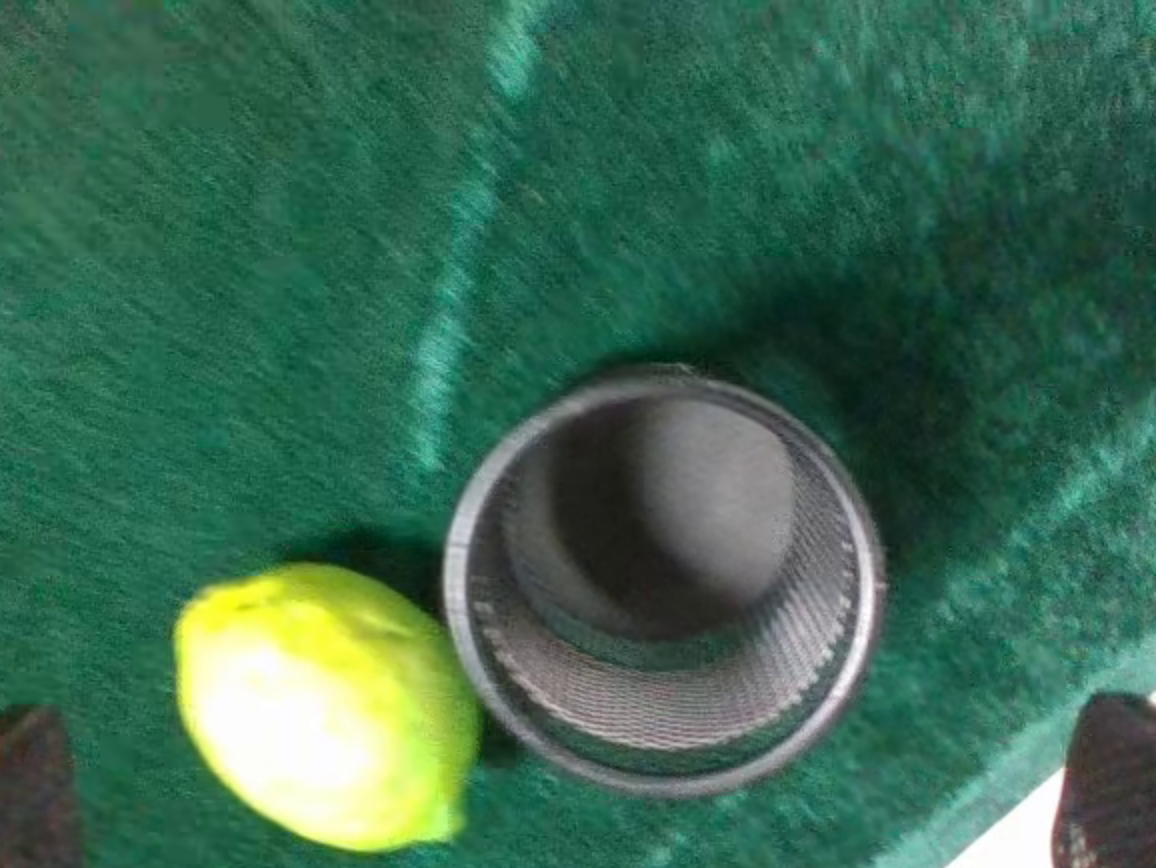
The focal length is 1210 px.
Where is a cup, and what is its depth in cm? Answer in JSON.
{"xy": [661, 581], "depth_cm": 34.2}
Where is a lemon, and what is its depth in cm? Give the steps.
Position in the image: (327, 705)
Opposite edges: (327, 565), (327, 845)
Span in the image = 845 − 565 = 280 px
Physical span ≈ 7.3 cm
Distance = focal length × physical span ÷ span in the image = 1210 × 7.3 ÷ 280 = 31.5 cm
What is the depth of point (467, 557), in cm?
26.5
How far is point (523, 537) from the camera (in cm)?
34.0
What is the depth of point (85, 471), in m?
0.359
